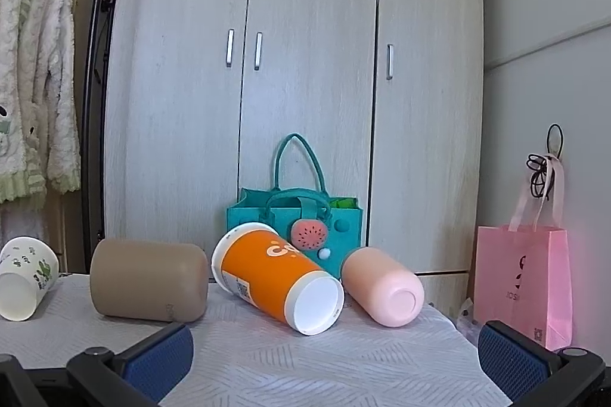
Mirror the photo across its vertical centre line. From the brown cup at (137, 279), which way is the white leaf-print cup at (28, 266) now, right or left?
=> right
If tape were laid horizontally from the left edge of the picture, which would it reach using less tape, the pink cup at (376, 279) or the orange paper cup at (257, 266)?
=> the orange paper cup
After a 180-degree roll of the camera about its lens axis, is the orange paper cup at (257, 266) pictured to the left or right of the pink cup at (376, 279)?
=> right
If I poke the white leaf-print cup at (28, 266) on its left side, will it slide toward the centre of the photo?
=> yes
